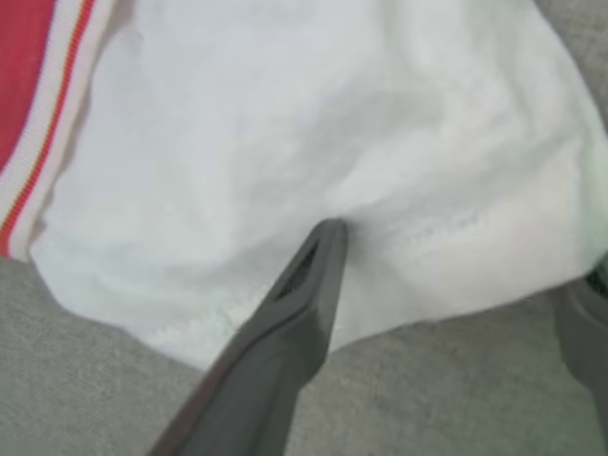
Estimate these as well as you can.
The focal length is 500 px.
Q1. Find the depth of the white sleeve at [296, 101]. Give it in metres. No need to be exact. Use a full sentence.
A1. The z-distance from the camera to the white sleeve at [296, 101] is 0.09 m.

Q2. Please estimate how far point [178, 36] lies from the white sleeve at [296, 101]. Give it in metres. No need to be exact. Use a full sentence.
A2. The real-world distance between point [178, 36] and the white sleeve at [296, 101] is approximately 0.04 m.

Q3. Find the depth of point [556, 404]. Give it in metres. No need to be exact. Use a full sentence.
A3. The distance between the lens and point [556, 404] is 0.09 m.

